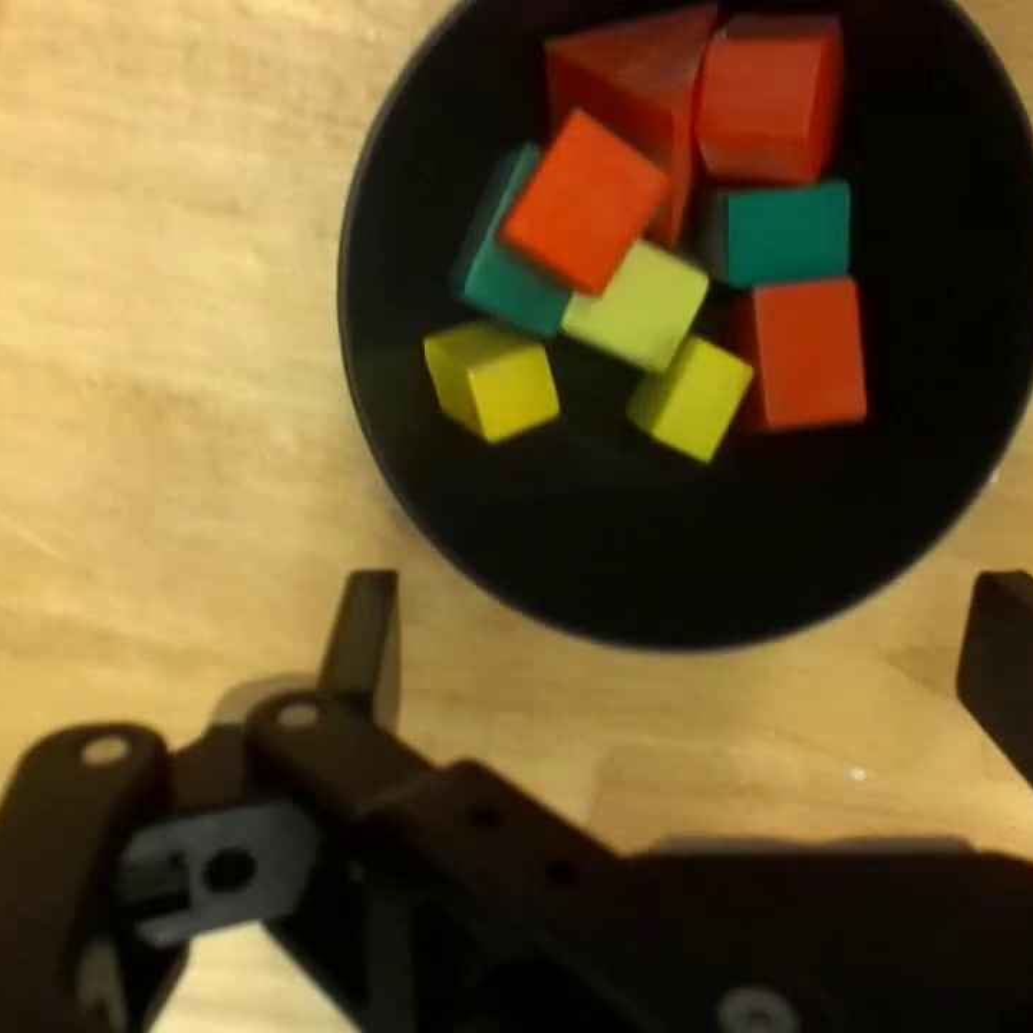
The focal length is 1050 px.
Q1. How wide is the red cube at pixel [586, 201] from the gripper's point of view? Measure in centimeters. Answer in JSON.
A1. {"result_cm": 3}

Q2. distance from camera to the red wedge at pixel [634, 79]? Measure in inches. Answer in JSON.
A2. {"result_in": 10}

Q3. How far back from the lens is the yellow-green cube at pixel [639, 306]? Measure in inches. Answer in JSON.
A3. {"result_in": 11}

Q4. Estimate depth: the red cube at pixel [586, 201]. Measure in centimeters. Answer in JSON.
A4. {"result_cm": 25}

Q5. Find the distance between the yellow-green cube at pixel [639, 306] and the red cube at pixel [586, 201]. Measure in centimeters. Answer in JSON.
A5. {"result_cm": 4}

